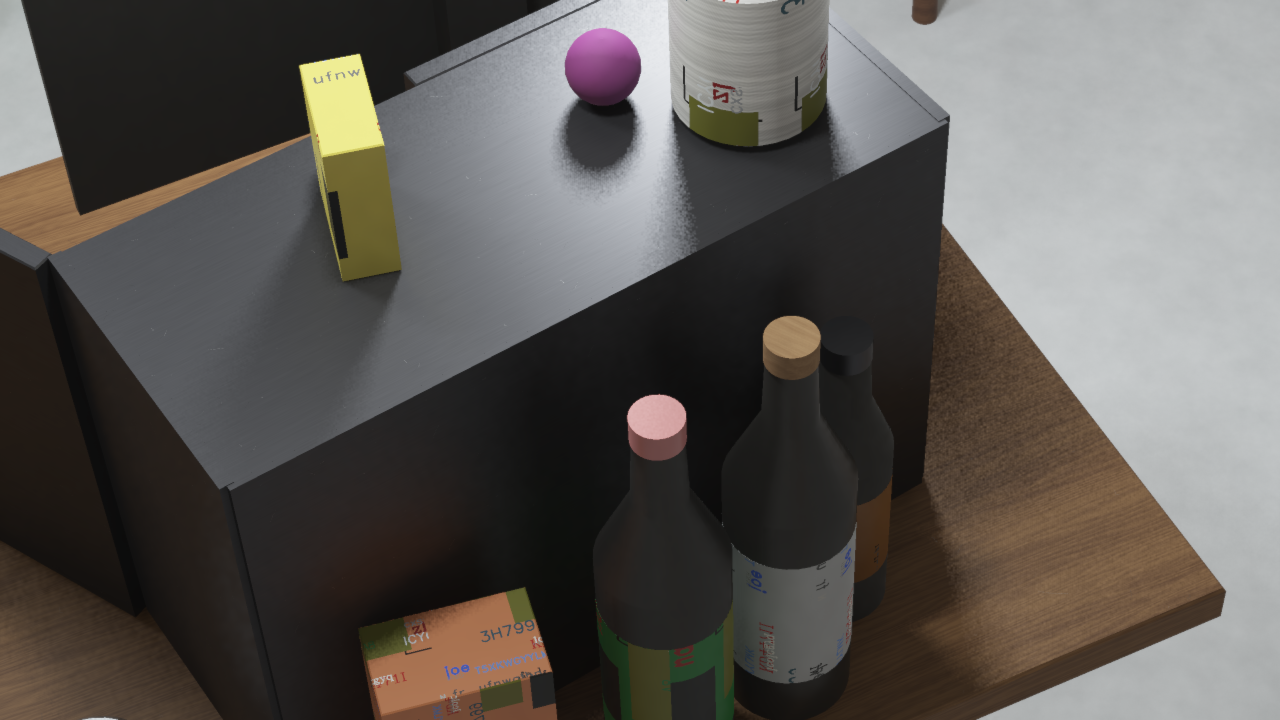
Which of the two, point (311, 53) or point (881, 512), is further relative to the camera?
point (311, 53)

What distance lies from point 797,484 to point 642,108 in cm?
22.9

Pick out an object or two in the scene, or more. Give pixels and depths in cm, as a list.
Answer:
- ball (603, 66): 148.1 cm

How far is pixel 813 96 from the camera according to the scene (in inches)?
58.07

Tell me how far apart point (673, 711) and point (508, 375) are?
0.763 feet

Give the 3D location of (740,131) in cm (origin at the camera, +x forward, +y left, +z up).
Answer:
(147.1, -5.5, 12.4)

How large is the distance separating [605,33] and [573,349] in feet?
0.610

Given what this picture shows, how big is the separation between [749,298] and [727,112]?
0.344 feet

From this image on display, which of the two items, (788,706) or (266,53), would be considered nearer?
(788,706)

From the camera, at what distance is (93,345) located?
1448mm

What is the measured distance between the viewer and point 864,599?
1649 millimetres

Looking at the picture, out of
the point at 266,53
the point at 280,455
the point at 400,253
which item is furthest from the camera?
the point at 266,53

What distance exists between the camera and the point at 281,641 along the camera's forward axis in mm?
1441

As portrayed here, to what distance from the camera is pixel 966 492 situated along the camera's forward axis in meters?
1.726

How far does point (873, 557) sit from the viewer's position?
162.2cm

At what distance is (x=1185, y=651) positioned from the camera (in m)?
2.413

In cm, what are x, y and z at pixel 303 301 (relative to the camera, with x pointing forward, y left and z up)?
(142.0, 17.7, 3.1)

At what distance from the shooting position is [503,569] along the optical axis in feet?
4.984
